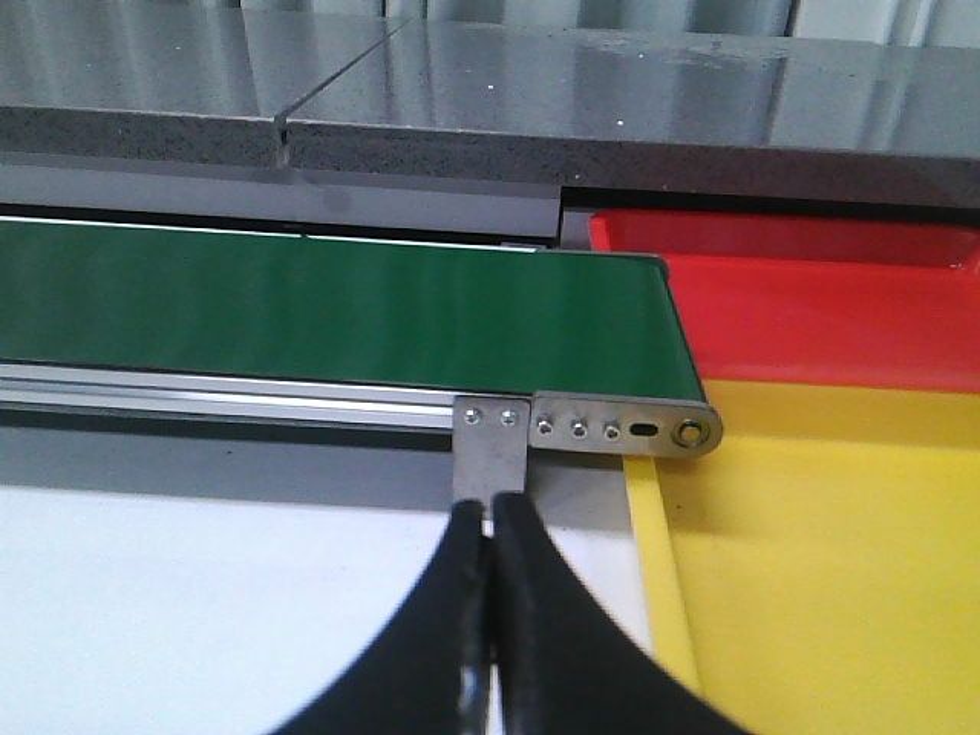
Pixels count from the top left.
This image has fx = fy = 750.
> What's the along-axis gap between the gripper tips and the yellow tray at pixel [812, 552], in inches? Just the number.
7.4
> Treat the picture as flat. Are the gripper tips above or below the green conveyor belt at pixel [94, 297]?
below
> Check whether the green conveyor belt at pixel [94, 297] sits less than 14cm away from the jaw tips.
no
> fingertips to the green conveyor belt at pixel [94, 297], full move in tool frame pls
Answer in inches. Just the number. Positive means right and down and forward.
-7.9, +1.5, +10.5
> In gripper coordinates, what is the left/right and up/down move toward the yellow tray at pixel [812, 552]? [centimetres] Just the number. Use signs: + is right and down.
+14.1, +13.2
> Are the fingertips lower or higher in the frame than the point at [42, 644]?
higher
